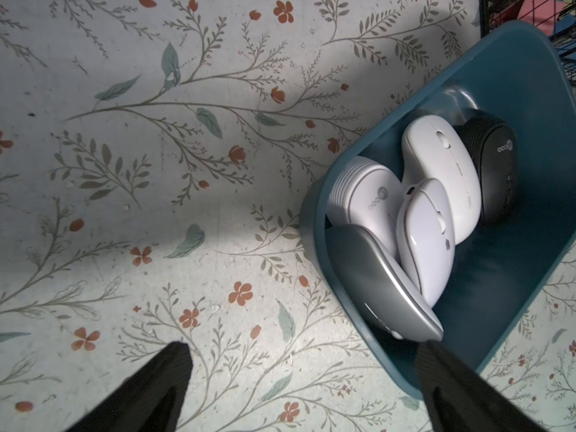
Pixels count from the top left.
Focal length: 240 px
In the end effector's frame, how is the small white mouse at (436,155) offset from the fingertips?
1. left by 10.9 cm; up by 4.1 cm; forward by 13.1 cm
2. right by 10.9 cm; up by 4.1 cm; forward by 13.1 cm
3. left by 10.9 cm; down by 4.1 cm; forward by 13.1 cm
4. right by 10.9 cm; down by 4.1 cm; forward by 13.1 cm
2.
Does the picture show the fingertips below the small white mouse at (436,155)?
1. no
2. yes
2.
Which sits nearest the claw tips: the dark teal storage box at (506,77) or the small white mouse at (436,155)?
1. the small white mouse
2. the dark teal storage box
1.
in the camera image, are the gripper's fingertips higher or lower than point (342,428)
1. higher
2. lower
1.
